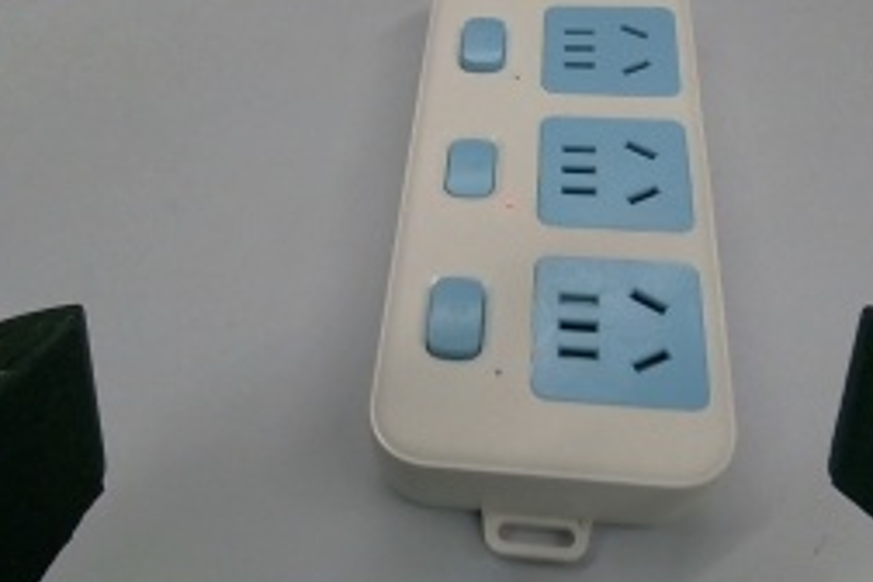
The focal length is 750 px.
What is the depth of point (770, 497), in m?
0.16
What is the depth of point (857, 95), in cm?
22.1
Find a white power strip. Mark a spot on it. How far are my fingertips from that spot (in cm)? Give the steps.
Where the fingertips would meet: pixel (479, 336), depth ≈ 11.2 cm
White power strip: pixel (556, 233), depth ≈ 16.7 cm
Ahead = object depth - fingertip depth = 16.7 - 11.2 = 5.5 cm
Right of the fingertips ≈ 2.2 cm
Down from the fingertips ≈ -2.2 cm
Straight-line distance = √(ahead² + right² + down²) = √(5.5² + 2.2² + (-2.2)²) = 6.3 cm
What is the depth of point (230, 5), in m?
0.27
